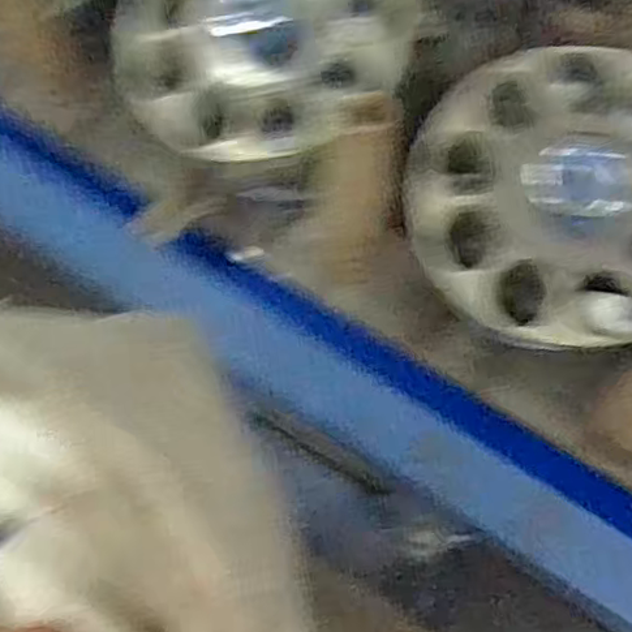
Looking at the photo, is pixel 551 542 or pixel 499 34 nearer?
pixel 499 34

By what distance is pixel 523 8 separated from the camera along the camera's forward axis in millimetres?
776

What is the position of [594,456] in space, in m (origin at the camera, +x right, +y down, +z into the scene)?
(0.409, 0.206, 1.097)

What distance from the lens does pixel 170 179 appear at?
46.63 inches

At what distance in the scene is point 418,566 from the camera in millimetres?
1091

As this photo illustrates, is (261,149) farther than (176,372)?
Yes

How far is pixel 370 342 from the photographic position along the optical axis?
1150mm

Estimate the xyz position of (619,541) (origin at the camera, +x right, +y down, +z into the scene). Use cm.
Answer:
(42.0, 31.1, 103.8)

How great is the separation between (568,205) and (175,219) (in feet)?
2.446

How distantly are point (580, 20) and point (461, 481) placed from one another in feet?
2.118

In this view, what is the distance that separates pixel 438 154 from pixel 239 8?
0.699 ft

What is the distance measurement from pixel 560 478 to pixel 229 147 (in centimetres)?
72.2

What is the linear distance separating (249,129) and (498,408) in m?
0.652

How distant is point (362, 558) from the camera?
110.7 centimetres

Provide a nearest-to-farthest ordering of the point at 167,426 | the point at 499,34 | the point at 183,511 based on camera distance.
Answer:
the point at 183,511, the point at 167,426, the point at 499,34

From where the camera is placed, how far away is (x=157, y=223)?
3.902 ft

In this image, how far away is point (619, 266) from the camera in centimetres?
59.4

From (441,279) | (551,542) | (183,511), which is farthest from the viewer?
(551,542)

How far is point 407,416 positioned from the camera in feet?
3.690

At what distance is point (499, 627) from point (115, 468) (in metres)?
0.824

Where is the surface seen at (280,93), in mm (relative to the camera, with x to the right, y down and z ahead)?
(-31, -199, 661)

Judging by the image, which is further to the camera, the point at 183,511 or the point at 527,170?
the point at 527,170

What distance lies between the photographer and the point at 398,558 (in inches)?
43.26
